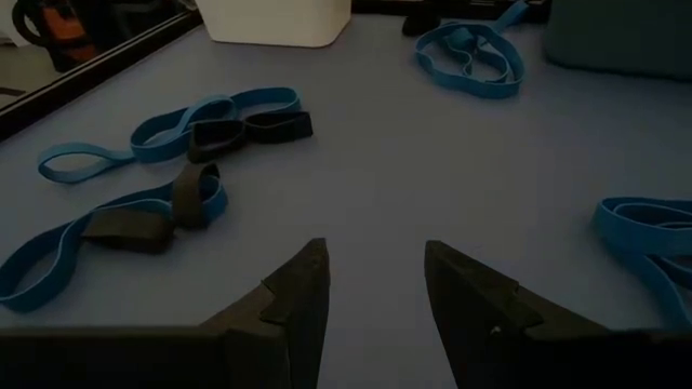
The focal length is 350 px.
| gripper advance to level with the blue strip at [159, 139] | 0.206 m |
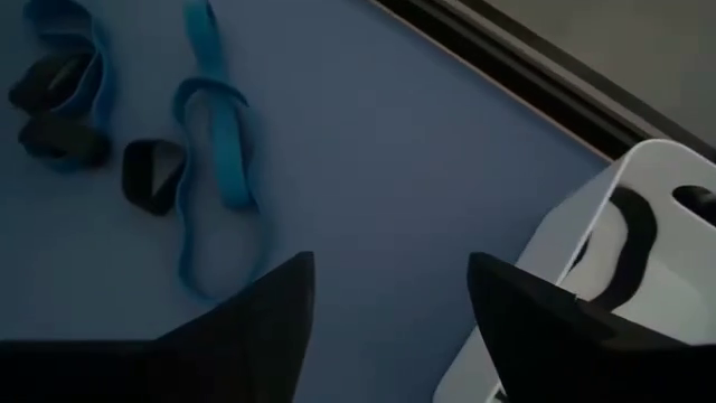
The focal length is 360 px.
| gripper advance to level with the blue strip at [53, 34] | 0.181 m |
